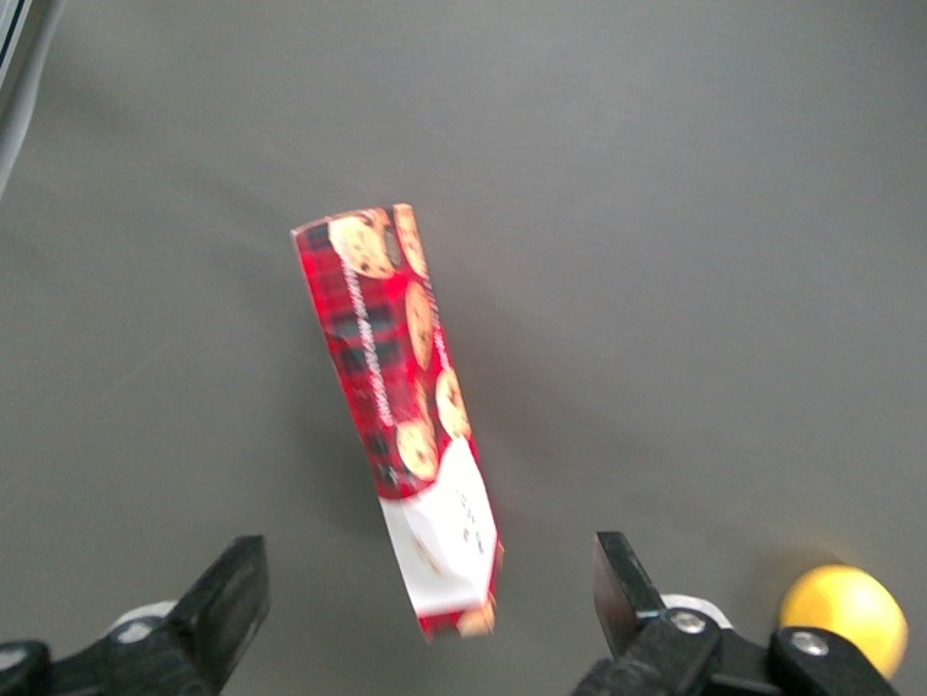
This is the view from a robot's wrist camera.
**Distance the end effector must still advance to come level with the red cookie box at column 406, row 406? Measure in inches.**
Something like 5.1 inches.

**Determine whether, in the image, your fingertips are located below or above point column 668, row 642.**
In the image, the fingertips are above point column 668, row 642.

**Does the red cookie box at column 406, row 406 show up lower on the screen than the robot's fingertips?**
No.

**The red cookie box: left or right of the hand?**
left

